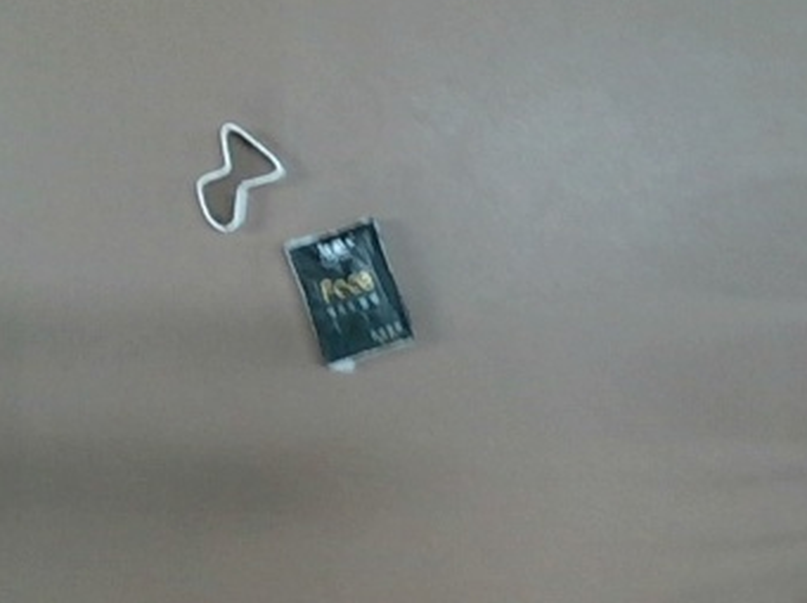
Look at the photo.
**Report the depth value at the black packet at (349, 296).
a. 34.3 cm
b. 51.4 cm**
b

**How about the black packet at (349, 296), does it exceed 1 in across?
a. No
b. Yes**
b

